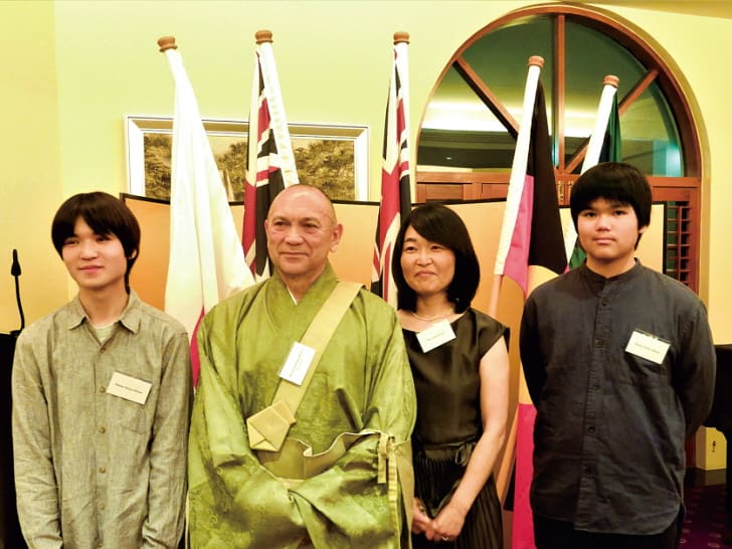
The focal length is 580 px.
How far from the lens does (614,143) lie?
2.59 meters

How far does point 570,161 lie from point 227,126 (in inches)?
84.1

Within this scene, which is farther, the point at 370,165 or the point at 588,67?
the point at 588,67

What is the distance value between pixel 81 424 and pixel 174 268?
0.72 metres

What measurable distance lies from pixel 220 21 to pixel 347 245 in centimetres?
130

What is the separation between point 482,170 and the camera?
138 inches

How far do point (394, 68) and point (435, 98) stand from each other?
3.67 feet

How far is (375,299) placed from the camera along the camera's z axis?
5.05 feet

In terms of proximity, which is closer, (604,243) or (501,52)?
(604,243)

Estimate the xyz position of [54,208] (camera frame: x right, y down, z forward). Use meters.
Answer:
(-1.41, -0.30, 2.63)

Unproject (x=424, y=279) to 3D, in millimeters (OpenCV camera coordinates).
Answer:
(167, 13, 1642)

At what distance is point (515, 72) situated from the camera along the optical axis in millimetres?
3539

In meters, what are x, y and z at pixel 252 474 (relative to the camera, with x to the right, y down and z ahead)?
(-0.26, 0.46, 1.34)

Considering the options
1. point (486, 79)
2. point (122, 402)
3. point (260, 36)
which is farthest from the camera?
point (486, 79)

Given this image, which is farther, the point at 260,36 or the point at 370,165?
the point at 370,165

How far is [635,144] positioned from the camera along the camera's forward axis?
3.90 metres

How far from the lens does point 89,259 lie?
1.40 m

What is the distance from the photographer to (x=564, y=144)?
12.0 ft

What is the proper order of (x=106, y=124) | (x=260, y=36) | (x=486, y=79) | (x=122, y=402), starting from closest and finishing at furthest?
1. (x=122, y=402)
2. (x=260, y=36)
3. (x=106, y=124)
4. (x=486, y=79)

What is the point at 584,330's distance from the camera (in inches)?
61.7

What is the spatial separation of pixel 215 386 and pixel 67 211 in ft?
1.83

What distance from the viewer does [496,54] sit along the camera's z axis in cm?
350

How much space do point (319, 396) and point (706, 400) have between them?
3.40ft
